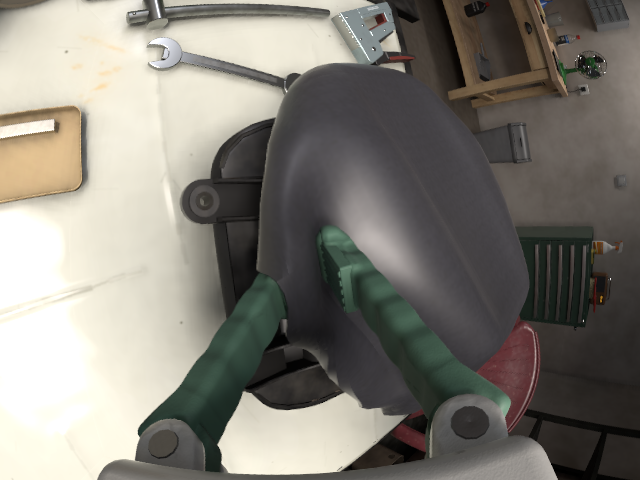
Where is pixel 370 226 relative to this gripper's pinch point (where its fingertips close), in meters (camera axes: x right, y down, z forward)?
(0.032, -0.015, 0.013)

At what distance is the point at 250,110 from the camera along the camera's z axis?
1.066ft

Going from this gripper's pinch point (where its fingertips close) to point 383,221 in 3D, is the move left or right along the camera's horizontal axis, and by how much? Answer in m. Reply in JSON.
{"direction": "right", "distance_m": 0.040}

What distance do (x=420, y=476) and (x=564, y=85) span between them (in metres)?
2.772

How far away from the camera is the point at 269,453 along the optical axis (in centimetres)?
34.2

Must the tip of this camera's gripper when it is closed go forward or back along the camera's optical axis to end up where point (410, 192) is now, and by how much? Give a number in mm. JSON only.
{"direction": "forward", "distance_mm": 24}

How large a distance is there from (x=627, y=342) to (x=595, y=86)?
84.08 inches

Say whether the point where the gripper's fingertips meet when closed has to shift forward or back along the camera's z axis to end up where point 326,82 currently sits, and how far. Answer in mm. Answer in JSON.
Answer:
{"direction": "forward", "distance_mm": 32}

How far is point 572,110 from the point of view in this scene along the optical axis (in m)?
1.839

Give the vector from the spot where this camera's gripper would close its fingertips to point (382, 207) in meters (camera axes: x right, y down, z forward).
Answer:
(0.040, -0.027, 0.014)

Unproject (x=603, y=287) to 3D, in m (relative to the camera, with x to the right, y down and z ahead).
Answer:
(2.221, 0.372, 1.784)

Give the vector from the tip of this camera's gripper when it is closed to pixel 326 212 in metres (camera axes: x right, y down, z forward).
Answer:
(0.005, -0.023, 0.005)

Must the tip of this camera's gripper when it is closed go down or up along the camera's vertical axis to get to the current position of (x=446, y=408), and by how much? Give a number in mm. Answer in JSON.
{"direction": "down", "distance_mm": 33}

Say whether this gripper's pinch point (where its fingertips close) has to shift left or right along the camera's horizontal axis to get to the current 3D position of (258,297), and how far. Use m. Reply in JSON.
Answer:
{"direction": "left", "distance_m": 0.023}

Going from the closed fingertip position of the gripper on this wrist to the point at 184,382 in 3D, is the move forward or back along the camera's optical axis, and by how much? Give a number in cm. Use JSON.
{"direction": "back", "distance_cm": 8.9}

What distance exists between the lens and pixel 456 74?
227.9 centimetres

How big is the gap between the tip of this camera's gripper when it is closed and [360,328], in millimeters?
74

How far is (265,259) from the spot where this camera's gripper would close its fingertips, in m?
0.041

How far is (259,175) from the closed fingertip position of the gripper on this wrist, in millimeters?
92

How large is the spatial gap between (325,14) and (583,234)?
2363 millimetres
